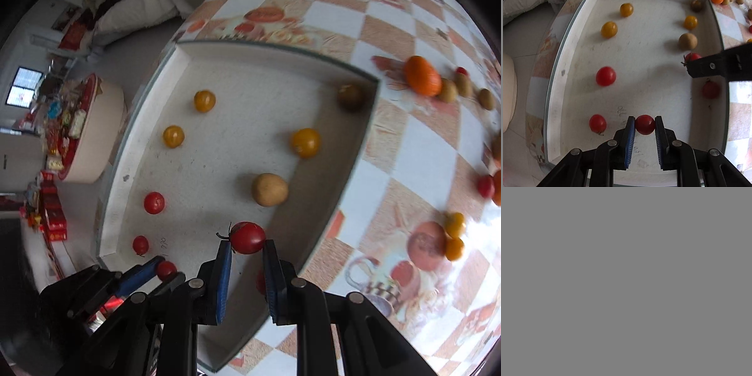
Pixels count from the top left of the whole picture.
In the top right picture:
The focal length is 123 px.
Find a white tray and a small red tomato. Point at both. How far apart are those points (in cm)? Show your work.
White tray: pixel (554, 79), depth ≈ 11.6 cm
Small red tomato: pixel (645, 124), depth ≈ 11.1 cm
Offset in the image plane ≈ 11.6 cm
Depth offset = 11.6 - 11.1 = 0.5 cm
Total distance = sqrt(offset in the image plane^2 + depth offset^2) = sqrt(11.6^2 + 0.5^2) = 11.6 cm
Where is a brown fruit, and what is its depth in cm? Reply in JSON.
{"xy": [687, 41], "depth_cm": 14.1}
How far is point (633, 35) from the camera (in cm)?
16.0
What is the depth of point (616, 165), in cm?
6.3
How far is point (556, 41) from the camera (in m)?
0.157
